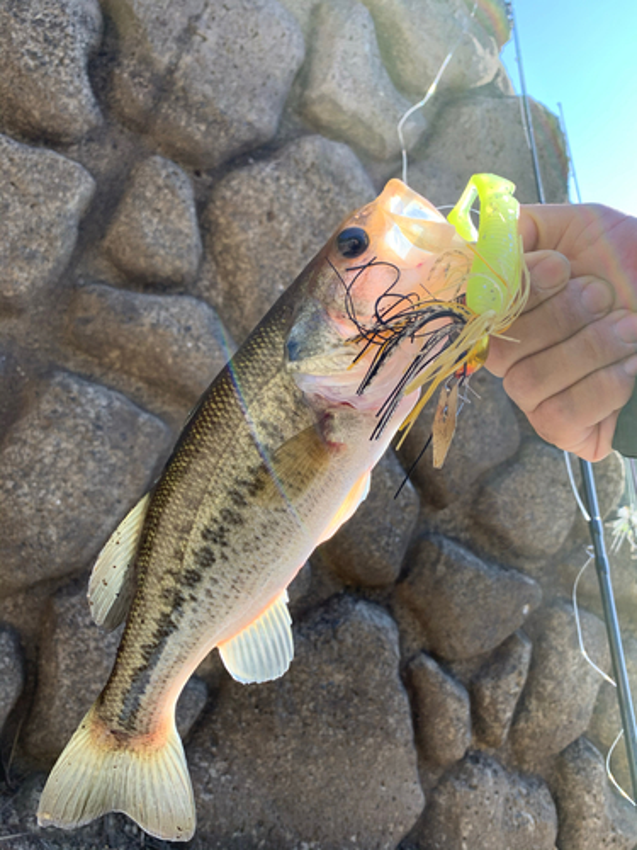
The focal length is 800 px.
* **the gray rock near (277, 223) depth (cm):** 46.8
